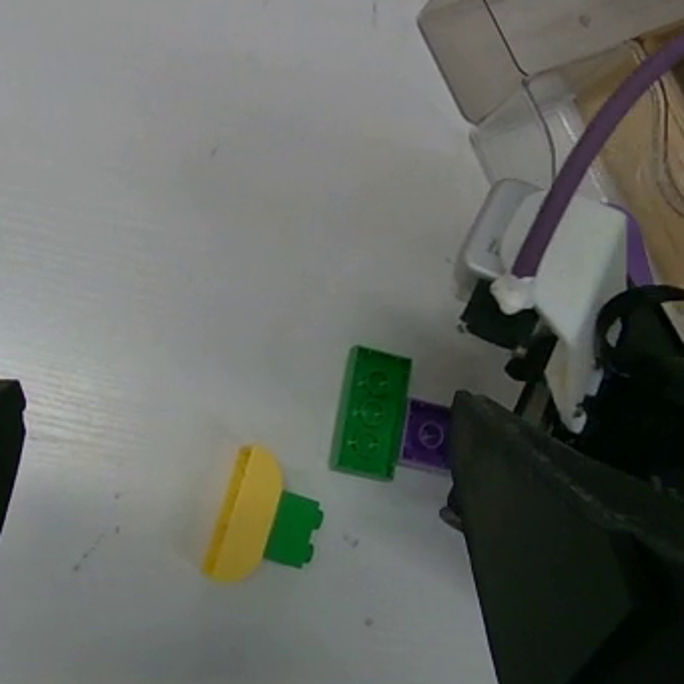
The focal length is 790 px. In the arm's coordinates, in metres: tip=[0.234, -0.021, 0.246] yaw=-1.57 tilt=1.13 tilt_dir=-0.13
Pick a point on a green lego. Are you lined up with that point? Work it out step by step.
Green lego: pixel (299, 514)
Where the gripper would land if it went straight down: (123, 459)
Offset right in the image: about 0.079 m
Offset up in the image: about -0.024 m
Image right, in the arm's axes = (cos(yaw), sin(yaw)) = (cos(-1.57), sin(-1.57)) = (0.001, -1.000)
Image up, in the arm's axes = (-sin(yaw), cos(yaw)) = (1.000, 0.001)
Move = offset right * image right + offset up * image up = 0.079 * (0.001, -1.000) + (-0.024) * (1.000, 0.001) = (-0.024, -0.079) m
New position = tip + move = (0.234, -0.021) + (-0.024, -0.079) = (0.210, -0.100) m
Distance to move = sqrt((-0.024)^2 + (-0.079)^2) = 0.083 m
Lined up (within 0.02 m)? 0.083 >= 0.02, so no
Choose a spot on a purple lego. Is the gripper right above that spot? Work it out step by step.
Purple lego: pixel (426, 444)
Where the gripper would land if it went straight down: (123, 459)
Offset right in the image: about 0.148 m
Offset up in the image: about 0.009 m
Image right, in the arm's axes = (cos(yaw), sin(yaw)) = (cos(-1.57), sin(-1.57)) = (0.001, -1.000)
Image up, in the arm's axes = (-sin(yaw), cos(yaw)) = (1.000, 0.001)
Move = offset right * image right + offset up * image up = 0.148 * (0.001, -1.000) + 0.009 * (1.000, 0.001) = (0.009, -0.148) m
New position = tip + move = (0.234, -0.021) + (0.009, -0.148) = (0.243, -0.169) m
Distance to move = sqrt(0.009^2 + (-0.148)^2) = 0.148 m
Lined up (within 0.02 m)? 0.148 >= 0.02, so no
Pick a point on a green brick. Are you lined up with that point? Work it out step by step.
Green brick: pixel (372, 410)
Where the gripper would land if it went straight down: (123, 459)
Offset right in the image: about 0.124 m
Offset up in the image: about 0.027 m
Image right, in the arm's axes = (cos(yaw), sin(yaw)) = (cos(-1.57), sin(-1.57)) = (0.001, -1.000)
Image up, in the arm's axes = (-sin(yaw), cos(yaw)) = (1.000, 0.001)
Move = offset right * image right + offset up * image up = 0.124 * (0.001, -1.000) + 0.027 * (1.000, 0.001) = (0.027, -0.124) m
New position = tip + move = (0.234, -0.021) + (0.027, -0.124) = (0.261, -0.145) m
Distance to move = sqrt(0.027^2 + (-0.124)^2) = 0.127 m
Lined up (within 0.02 m)? 0.127 >= 0.02, so no
